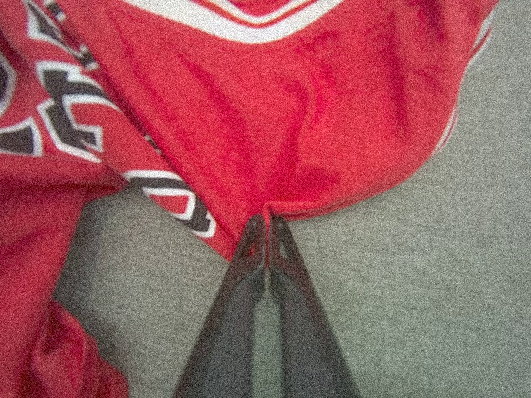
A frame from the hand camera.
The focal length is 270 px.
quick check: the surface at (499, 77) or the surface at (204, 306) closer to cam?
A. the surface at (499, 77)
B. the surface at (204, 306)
B
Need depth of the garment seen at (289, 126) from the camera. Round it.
4 inches
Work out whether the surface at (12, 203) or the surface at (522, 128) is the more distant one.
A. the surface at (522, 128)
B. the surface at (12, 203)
A
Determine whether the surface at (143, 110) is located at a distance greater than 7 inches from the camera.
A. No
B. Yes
A
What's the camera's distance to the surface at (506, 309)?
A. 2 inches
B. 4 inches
B
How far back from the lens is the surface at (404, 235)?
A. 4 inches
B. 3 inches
A
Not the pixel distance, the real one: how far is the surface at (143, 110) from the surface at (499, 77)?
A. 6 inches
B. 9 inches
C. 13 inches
A
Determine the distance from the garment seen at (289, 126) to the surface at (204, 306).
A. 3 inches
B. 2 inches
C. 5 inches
A
